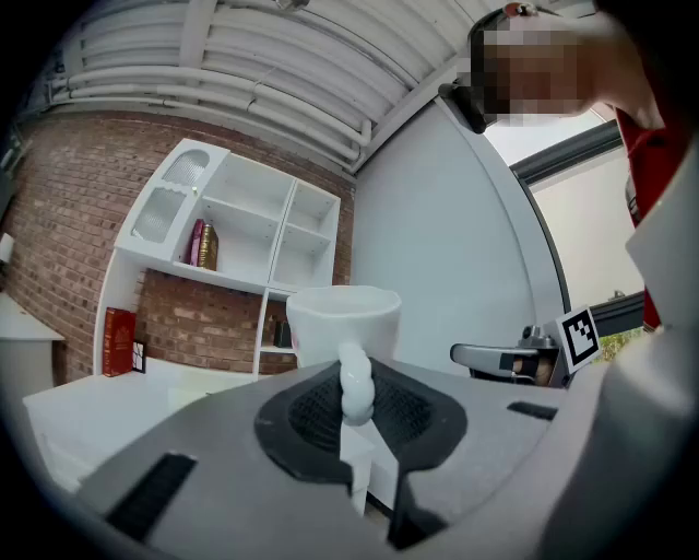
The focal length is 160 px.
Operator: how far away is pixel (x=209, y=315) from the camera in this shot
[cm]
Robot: 70.9cm
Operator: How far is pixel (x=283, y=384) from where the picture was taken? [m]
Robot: 0.073m
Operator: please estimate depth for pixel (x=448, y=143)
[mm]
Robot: 766mm
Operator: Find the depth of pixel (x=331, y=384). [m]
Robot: 0.085m
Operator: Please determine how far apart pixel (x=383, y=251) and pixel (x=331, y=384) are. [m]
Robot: 1.022m
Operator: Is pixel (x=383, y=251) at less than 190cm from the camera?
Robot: Yes
